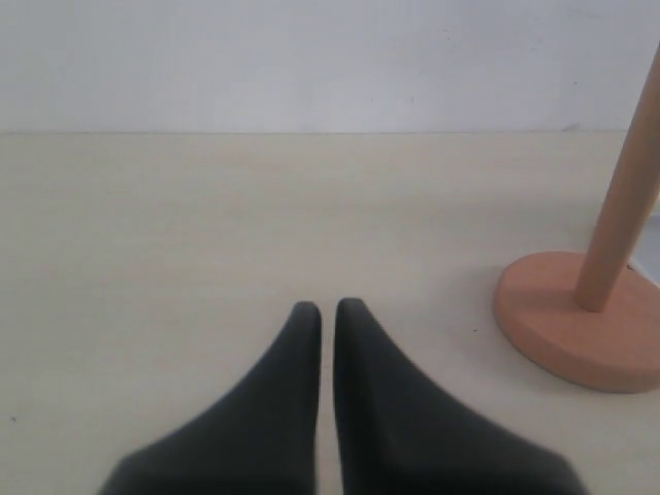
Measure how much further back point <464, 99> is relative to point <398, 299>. around 26 centimetres
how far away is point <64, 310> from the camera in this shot around 38 centimetres
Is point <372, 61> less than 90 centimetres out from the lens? yes
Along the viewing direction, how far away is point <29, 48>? around 60 centimetres
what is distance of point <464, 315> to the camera around 38 centimetres
